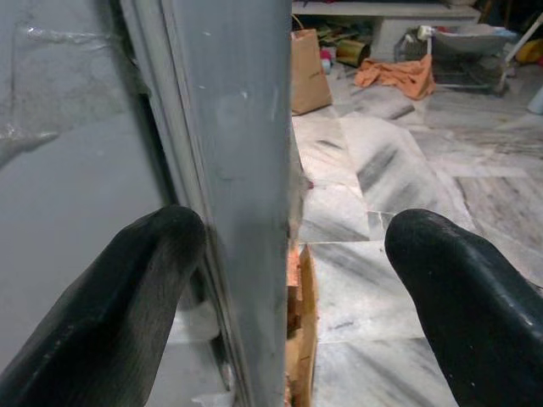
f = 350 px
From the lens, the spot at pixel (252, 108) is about 0.093 m away.
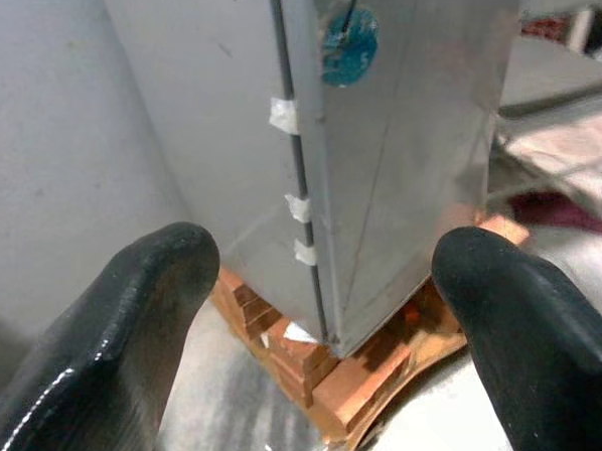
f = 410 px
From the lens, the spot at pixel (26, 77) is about 0.627 m away.
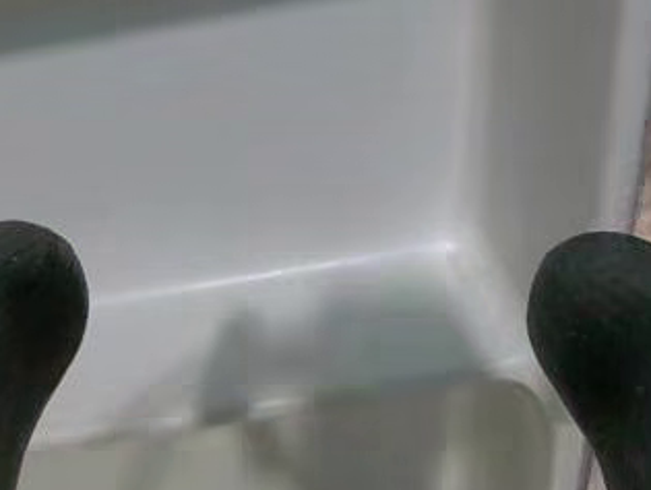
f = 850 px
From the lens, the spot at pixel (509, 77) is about 0.290 m away.
